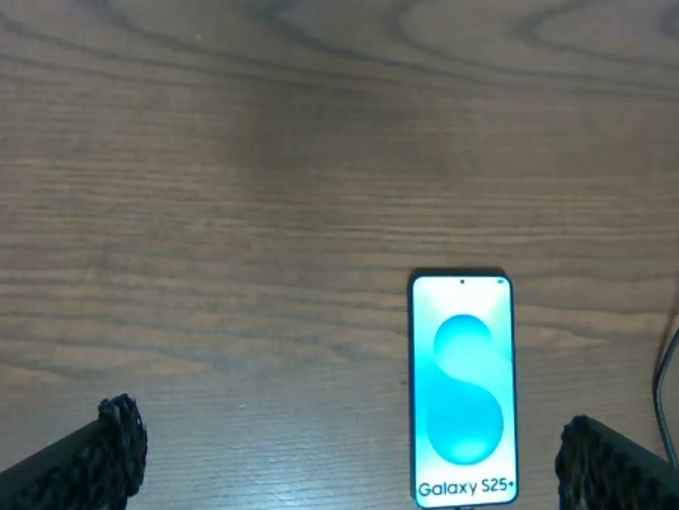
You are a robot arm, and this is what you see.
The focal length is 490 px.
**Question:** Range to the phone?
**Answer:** 34.2 cm

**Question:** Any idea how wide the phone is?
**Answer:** 7.5 cm

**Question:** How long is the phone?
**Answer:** 16.0 cm

